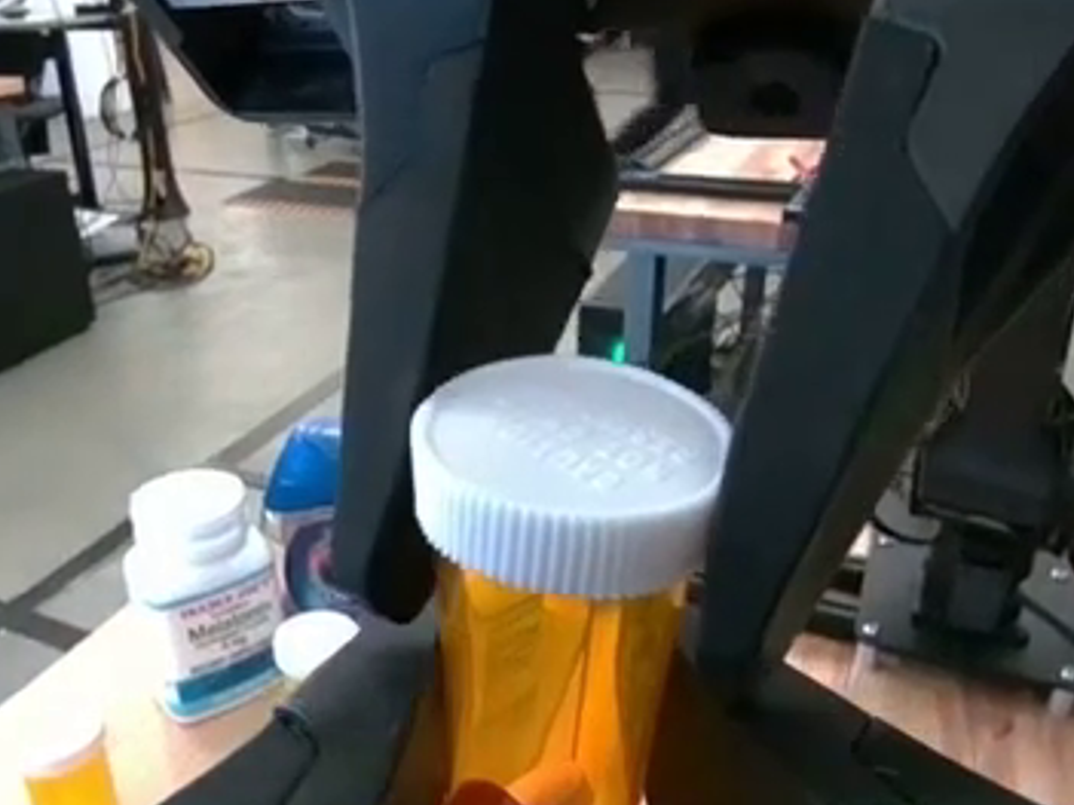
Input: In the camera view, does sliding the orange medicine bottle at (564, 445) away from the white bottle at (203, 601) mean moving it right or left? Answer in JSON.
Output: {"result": "right"}
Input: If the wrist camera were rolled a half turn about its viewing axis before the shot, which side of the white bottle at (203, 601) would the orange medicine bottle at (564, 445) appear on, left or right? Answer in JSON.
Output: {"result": "left"}
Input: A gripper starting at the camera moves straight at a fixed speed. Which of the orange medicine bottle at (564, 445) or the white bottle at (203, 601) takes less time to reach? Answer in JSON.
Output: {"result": "the orange medicine bottle"}
